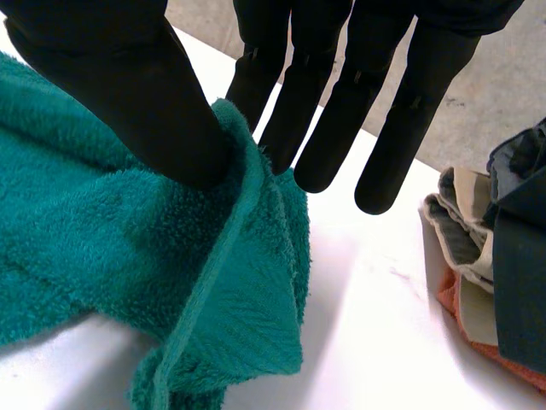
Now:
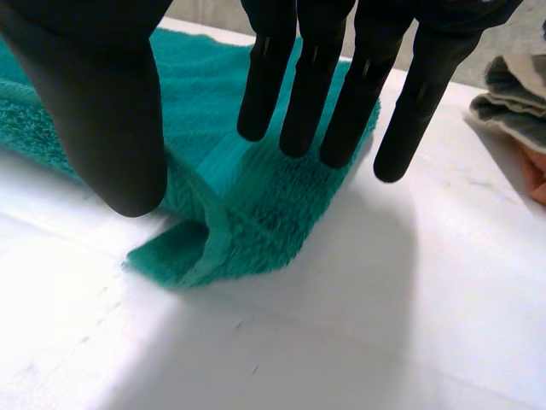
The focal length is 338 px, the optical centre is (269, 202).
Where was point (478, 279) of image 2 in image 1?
[353, 360]
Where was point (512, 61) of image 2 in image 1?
[458, 175]
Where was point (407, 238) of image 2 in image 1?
[310, 310]
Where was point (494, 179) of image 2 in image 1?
[414, 274]
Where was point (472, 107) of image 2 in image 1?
[425, 201]
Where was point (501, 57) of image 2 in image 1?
[452, 168]
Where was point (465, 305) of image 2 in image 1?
[331, 379]
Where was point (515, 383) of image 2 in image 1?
out of view
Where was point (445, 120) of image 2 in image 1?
[401, 206]
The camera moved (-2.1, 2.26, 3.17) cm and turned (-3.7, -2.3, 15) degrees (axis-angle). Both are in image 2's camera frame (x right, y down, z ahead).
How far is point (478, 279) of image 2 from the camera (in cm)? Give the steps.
Same point in image 1: (353, 360)
Lens distortion: small
With the camera's turn undone = (353, 360) rotated by (3.7, 2.3, -15) degrees = (400, 308)
Disparity in x = 400 − 478 = -78 px
Pixels from centre = 400 − 269 = 131 px
Depth = (focal length × move right − pixels from centre × move ahead) ÷ disparity = (338 × (-2.1) − 131 × 3.17) ÷ (-78) = (-709.8 − 415.27) ÷ (-78) = -1125.07 ÷ (-78) = 14.4 cm
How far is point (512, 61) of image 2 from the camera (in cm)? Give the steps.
Same point in image 1: (458, 175)
Lens distortion: small
With the camera's turn undone = (458, 175) rotated by (3.7, 2.3, -15) degrees = (462, 101)
Disparity in x = 462 − 512 = -50 px
Pixels from centre = 462 − 269 = 193 px
Depth = (focal length × move right − pixels from centre × move ahead) ÷ disparity = (338 × (-2.1) − 193 × 3.17) ÷ (-50) = (-709.8 − 611.81) ÷ (-50) = -1321.61 ÷ (-50) = 26.4 cm
